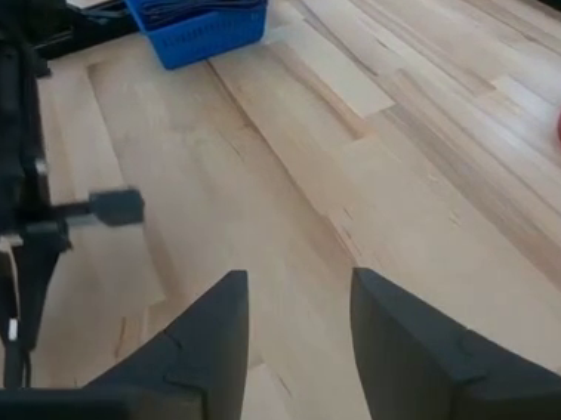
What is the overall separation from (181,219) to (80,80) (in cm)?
27.7

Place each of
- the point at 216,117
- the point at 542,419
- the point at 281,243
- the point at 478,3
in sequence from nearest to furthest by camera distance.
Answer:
the point at 542,419
the point at 281,243
the point at 216,117
the point at 478,3

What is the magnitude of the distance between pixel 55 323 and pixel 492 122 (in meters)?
0.41

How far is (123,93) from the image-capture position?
53.8cm

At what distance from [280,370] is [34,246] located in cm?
17.9

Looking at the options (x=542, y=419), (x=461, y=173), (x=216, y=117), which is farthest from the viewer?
(x=216, y=117)

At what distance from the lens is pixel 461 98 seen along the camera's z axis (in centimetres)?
47.9

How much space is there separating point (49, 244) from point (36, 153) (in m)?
0.06

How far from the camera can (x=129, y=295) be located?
1.188 feet

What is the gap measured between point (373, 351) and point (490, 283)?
0.941 ft

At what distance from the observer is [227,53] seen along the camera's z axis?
57.1 cm

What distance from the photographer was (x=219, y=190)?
42.5 cm

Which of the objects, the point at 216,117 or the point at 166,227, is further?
the point at 216,117

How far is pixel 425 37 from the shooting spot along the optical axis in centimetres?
55.6

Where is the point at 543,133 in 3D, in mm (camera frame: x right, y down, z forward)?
(234, -68, 437)

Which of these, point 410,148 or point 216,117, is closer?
point 410,148

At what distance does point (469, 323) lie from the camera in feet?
1.07

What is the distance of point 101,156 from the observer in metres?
0.47

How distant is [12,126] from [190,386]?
0.27 m

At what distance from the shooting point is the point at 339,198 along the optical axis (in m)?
0.41

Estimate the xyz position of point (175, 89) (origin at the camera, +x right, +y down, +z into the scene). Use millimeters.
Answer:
(-119, -135, 533)

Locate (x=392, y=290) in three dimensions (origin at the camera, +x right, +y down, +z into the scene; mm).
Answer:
(21, 15, 93)

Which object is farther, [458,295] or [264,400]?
[458,295]
